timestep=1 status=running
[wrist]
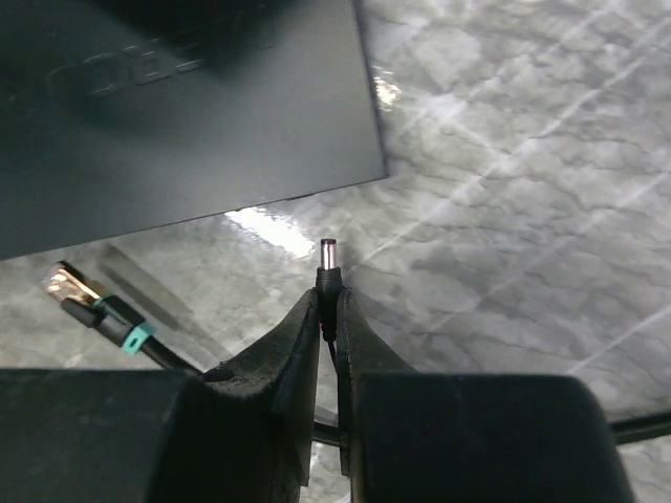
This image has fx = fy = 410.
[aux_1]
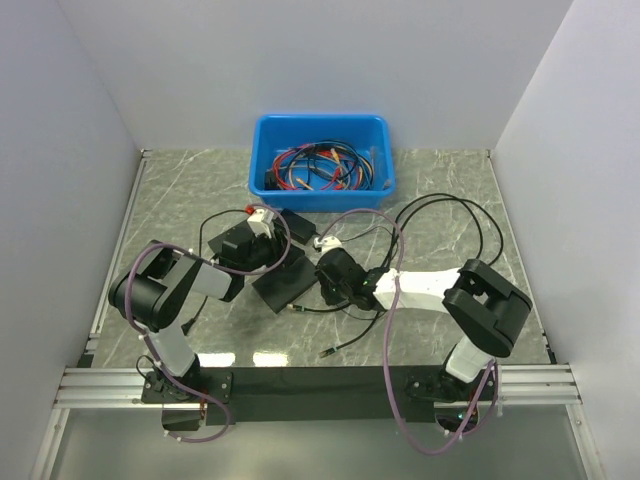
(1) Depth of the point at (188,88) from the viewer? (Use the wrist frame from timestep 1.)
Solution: 13.2 centimeters
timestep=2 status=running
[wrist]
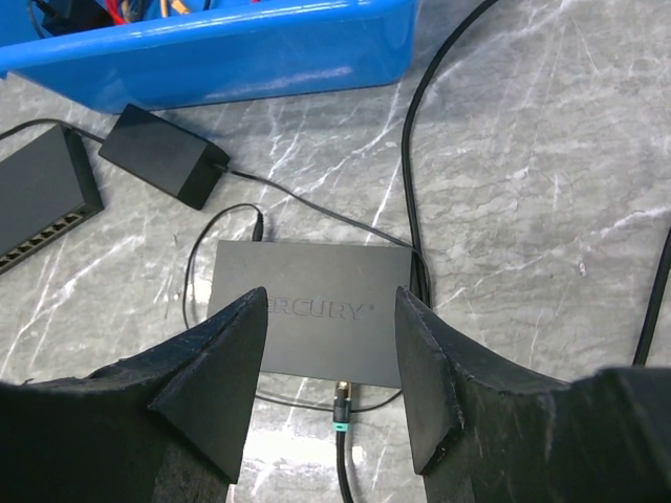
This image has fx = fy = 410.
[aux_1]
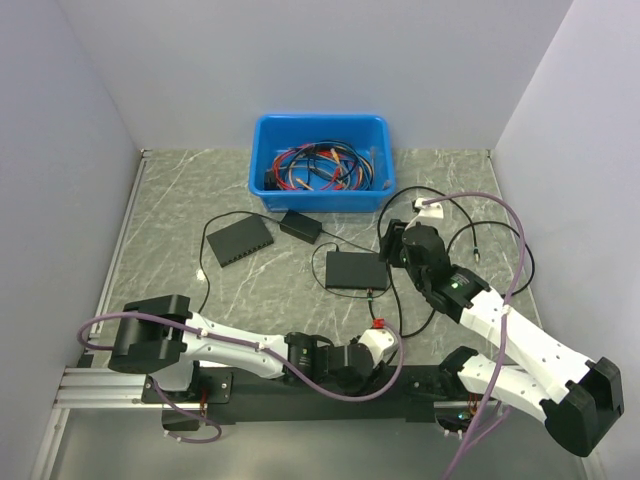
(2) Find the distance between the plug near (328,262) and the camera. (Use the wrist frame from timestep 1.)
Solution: 14.1 centimeters
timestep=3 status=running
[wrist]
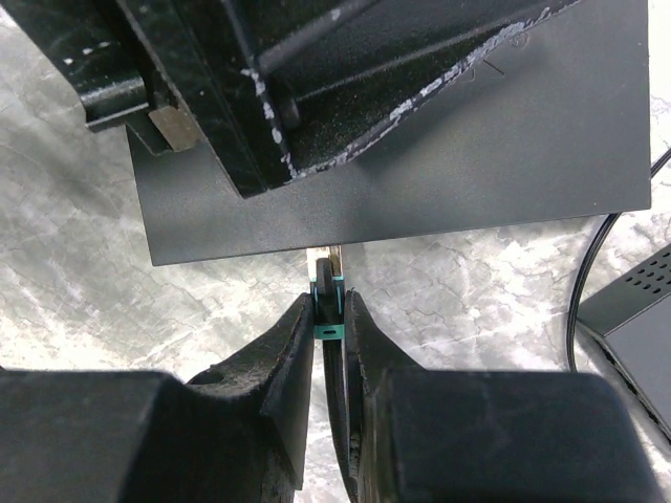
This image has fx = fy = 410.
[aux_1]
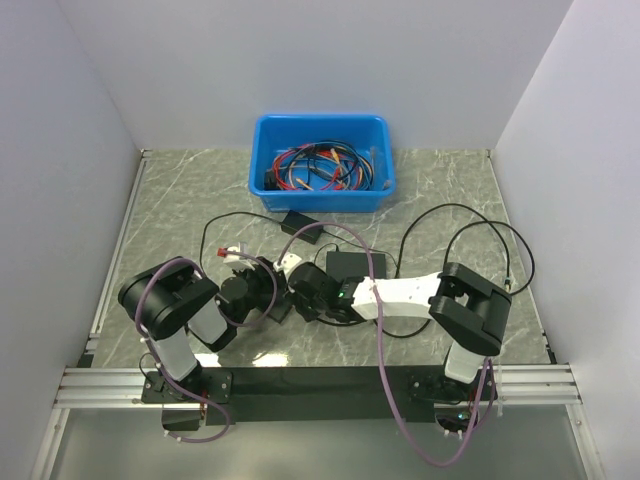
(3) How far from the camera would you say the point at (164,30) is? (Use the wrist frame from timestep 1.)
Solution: 12.8 centimeters
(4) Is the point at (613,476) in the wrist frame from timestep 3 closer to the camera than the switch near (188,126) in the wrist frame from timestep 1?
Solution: yes
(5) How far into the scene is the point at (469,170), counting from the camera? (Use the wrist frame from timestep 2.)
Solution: 32.7 centimeters
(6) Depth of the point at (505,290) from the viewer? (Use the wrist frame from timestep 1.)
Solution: 14.4 centimeters
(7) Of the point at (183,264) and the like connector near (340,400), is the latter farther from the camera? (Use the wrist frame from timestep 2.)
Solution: no
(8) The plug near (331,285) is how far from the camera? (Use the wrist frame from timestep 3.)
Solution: 14.3 centimeters
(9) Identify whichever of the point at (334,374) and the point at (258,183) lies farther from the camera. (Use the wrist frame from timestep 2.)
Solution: the point at (258,183)
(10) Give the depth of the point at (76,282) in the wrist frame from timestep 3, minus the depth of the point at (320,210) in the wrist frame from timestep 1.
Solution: 2.2 centimeters
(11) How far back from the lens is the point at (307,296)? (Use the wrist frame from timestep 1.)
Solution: 13.5 centimeters
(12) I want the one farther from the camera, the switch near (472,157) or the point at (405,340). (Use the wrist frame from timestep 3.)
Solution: the point at (405,340)
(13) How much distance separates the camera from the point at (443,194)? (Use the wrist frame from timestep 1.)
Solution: 14.1 centimeters
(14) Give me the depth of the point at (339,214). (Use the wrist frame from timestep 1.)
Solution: 14.8 centimeters
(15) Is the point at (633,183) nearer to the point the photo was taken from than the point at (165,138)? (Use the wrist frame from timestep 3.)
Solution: no
